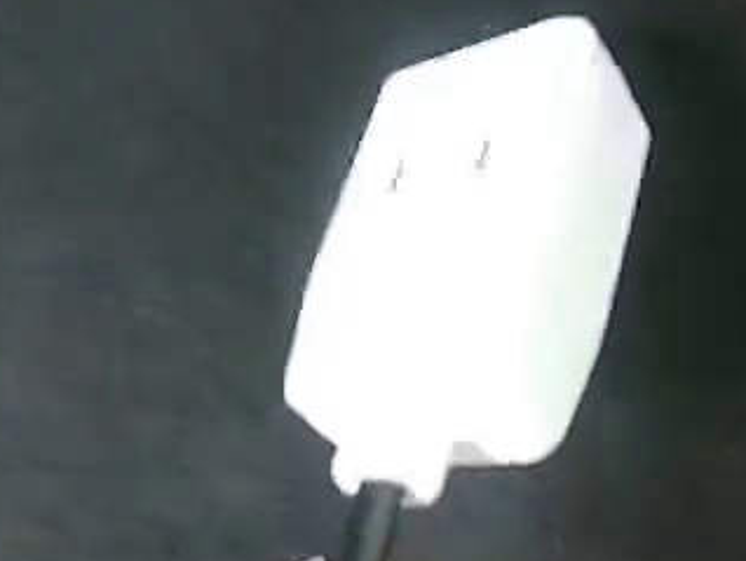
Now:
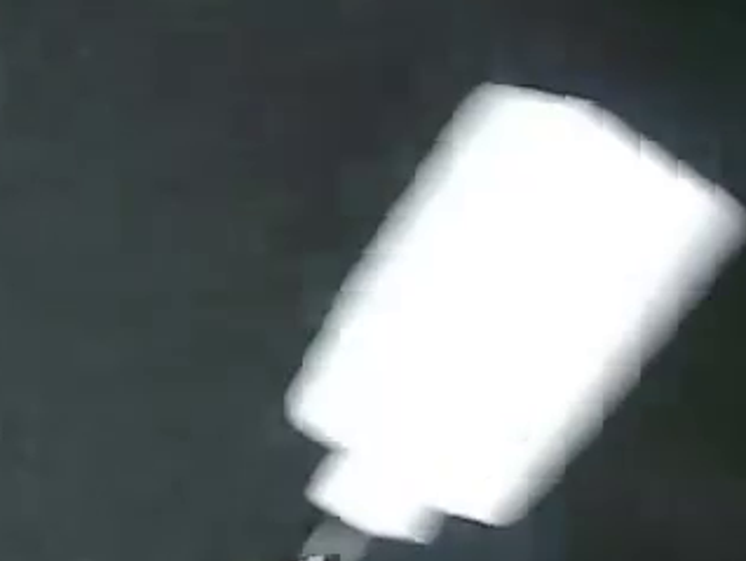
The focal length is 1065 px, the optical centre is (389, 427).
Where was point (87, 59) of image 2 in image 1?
[3, 170]
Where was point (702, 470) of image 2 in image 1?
[695, 456]
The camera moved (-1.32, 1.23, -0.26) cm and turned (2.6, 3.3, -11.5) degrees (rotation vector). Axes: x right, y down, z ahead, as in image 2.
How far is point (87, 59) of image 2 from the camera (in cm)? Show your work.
Match in image 1: (3, 170)
Lens distortion: small
Without the rotation = (3, 170) rotated by (-2.6, -3.3, 11.5) degrees = (-7, 137)
Disparity in x = -7 - 87 = -94 px
Pixels from centre = -7 - 389 = -396 px
Depth = (focal length * move right - pixels from centre * move ahead) / disparity = (1065 * (-1.32) - (-396) * (-0.26)) / (-94) = (-1405.8 - 102.96) / (-94) = -1508.76 / (-94) = 16.1 cm
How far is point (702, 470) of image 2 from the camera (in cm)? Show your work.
Match in image 1: (695, 456)
Lens distortion: small
Without the rotation = (695, 456) rotated by (-2.6, -3.3, 11.5) degrees = (614, 557)
Disparity in x = 614 - 702 = -88 px
Pixels from centre = 614 - 389 = 225 px
Depth = (focal length * move right - pixels from centre * move ahead) / disparity = (1065 * (-1.32) - 225 * (-0.26)) / (-88) = (-1405.8 - (-58.5)) / (-88) = -1347.3 / (-88) = 15.3 cm
